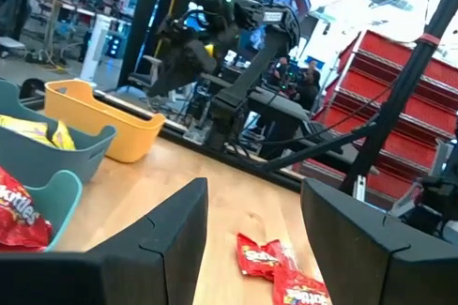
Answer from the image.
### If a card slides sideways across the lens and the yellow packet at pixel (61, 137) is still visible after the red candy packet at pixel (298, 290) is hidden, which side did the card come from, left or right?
right

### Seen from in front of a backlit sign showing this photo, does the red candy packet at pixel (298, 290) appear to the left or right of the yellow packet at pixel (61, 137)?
right

